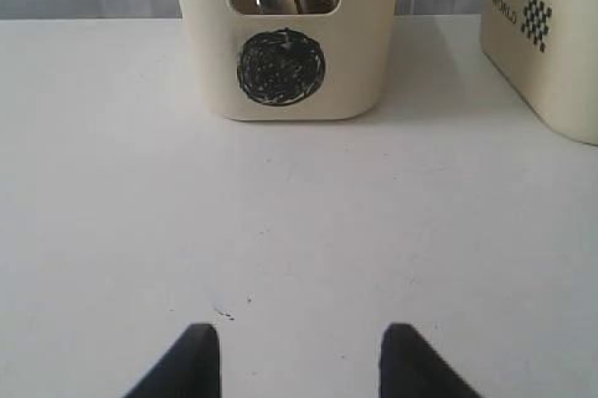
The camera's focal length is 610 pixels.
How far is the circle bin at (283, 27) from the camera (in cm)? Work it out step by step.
True size ~ 15.6 cm
Edges: (186, 27), (392, 27)
Apparent size = 392 - 186 = 206 px
Distance = focal length * true size / apparent size = 610 * 15.6 / 206 = 46.2 cm
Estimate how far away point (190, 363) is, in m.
0.098
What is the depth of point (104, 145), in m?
0.481
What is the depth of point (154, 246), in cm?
38.1
